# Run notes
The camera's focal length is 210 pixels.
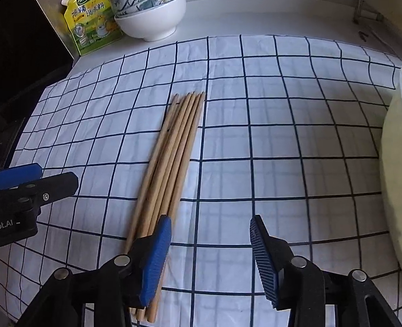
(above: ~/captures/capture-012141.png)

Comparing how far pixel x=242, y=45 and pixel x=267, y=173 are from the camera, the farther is pixel x=242, y=45.
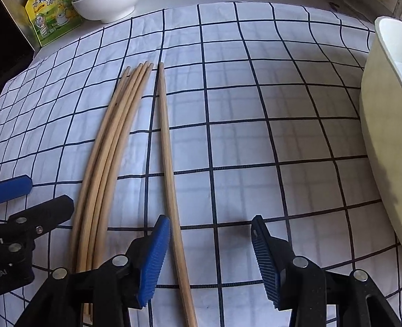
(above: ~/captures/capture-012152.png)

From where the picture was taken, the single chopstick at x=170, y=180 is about 15 cm away.
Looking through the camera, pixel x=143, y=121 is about 17 cm away.
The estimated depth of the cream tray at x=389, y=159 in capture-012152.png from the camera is 9 cm.
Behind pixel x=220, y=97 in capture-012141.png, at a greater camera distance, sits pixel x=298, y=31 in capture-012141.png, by 6 cm.
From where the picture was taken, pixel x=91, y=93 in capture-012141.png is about 30 cm away.
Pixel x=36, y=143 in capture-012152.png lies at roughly 19 cm from the camera.
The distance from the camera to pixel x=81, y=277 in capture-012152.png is 7 cm.
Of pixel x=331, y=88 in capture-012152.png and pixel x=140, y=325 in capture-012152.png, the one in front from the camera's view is pixel x=140, y=325 in capture-012152.png.
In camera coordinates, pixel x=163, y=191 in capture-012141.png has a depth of 18 cm.
